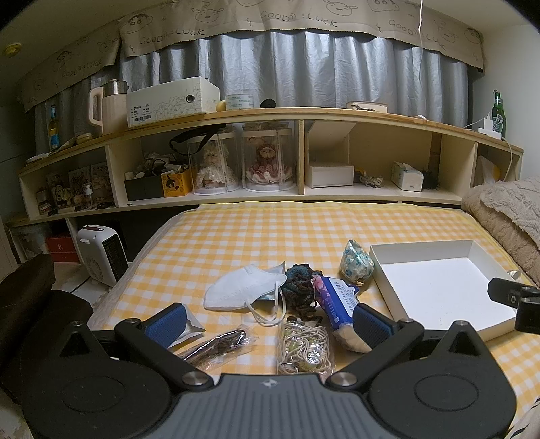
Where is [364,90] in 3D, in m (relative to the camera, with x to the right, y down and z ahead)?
(0.412, -0.677, 0.884)

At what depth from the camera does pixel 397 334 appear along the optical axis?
8.1cm

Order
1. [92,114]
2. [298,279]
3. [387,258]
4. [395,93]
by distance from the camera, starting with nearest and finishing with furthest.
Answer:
[298,279] < [387,258] < [92,114] < [395,93]

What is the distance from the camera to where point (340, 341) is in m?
0.32

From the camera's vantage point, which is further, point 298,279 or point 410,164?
point 410,164

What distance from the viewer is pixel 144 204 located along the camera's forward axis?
0.85m

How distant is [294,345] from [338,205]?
21.66 inches

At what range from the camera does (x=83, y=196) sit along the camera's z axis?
894 mm

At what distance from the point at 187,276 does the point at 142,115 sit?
1.794 feet

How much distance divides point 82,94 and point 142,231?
0.86 m

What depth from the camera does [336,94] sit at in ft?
2.99

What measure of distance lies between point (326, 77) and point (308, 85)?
91 millimetres

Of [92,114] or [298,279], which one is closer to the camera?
[298,279]

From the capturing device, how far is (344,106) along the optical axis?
93.2cm

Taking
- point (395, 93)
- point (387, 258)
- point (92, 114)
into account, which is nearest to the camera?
point (387, 258)

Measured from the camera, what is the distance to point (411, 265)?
507 mm

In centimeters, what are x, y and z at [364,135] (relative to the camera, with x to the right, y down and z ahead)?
(39.1, -45.5, 91.5)

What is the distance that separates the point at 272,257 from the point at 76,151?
0.90 m

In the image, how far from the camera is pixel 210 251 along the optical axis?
572mm

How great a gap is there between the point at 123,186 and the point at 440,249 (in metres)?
1.07

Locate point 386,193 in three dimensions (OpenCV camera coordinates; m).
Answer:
(0.419, -0.190, 0.823)

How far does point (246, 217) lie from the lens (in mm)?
725

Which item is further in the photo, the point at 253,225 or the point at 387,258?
the point at 253,225
